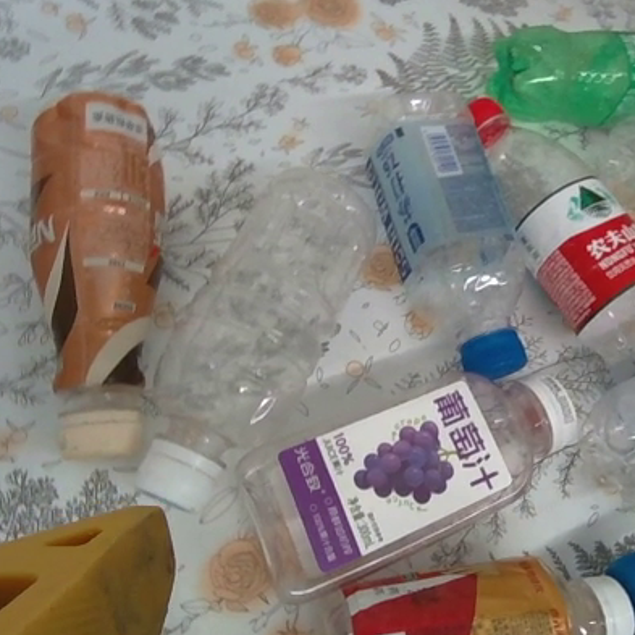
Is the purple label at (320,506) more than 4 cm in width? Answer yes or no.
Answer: no
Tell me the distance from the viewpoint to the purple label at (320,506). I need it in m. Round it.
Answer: around 0.26 m
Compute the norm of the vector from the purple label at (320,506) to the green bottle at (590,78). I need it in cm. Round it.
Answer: around 30 cm
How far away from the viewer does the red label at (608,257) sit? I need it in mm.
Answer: around 322 mm
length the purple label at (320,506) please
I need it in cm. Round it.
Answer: around 5 cm
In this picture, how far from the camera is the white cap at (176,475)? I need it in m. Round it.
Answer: around 0.25 m
